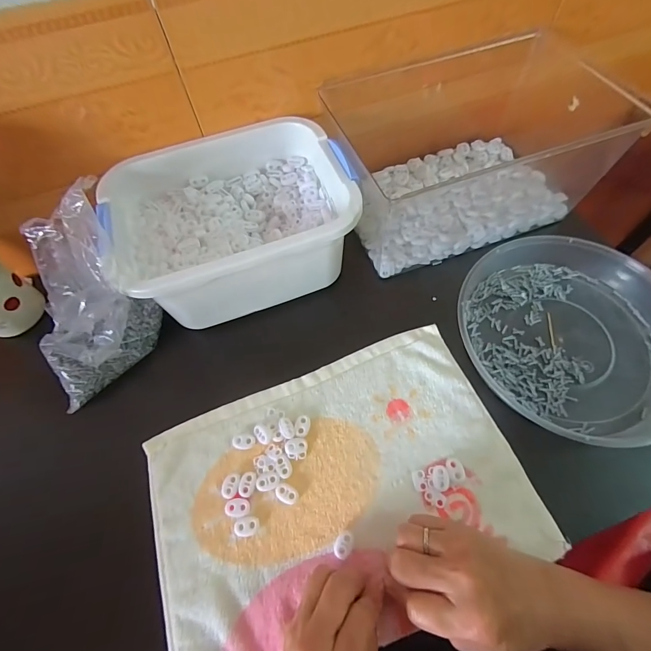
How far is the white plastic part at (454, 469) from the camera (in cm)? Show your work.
Endpoints: (450, 458), (459, 483)
Physical size ≈ 2.5 cm
Size in pixels = √((459 - 450)² + (483 - 458)²) = 27 px
Focal length ≈ 350 px
Depth = focal length × physical size / size in pixels = 350 × 2.5 / 27 = 32.4 cm
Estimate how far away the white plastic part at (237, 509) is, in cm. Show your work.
Endpoints: (224, 508), (250, 508)
Physical size ≈ 2.4 cm
Size in pixels = 250 - 224 = 26 px
Depth = focal length × physical size / size in pixels = 350 × 2.4 / 26 = 32.3 cm
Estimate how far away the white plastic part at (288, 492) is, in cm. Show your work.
Endpoints: (275, 487), (296, 501)
Physical size ≈ 2.3 cm
Size in pixels = √((296 - 275)² + (501 - 487)²) = 25 px
Depth = focal length × physical size / size in pixels = 350 × 2.3 / 25 = 32.2 cm
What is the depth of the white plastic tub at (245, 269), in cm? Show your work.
Endpoints: (114, 260), (360, 190)
Physical size ≈ 29.1 cm
Size in pixels = √((360 - 114)² + (260 - 190)²) = 256 px
Depth = focal length × physical size / size in pixels = 350 × 29.1 / 256 = 39.8 cm
